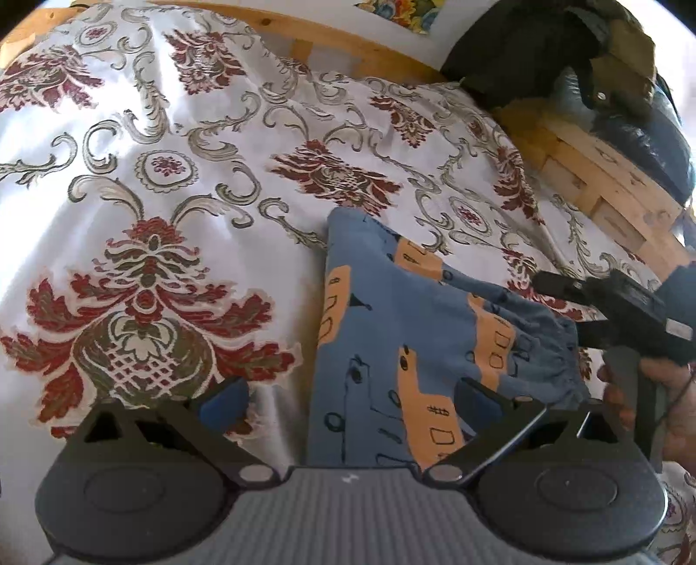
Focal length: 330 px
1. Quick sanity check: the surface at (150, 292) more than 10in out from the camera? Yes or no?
no
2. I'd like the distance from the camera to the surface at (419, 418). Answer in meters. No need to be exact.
0.16
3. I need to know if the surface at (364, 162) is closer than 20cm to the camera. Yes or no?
no
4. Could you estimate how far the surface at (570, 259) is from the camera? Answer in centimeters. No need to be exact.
42
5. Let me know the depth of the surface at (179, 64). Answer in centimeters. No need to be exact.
31
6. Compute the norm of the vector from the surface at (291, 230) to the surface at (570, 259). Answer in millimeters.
428
